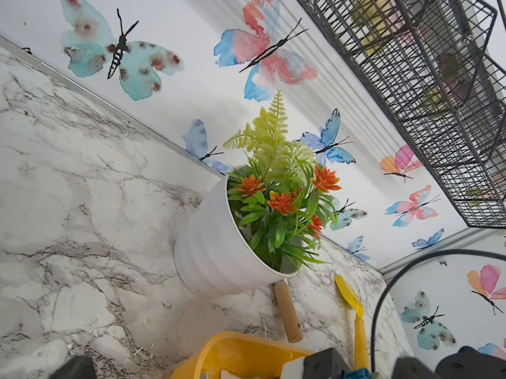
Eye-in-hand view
The potted plant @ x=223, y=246 has a depth from the camera of 12 in.
To bring the tool in line with the potted plant, nudge it left.
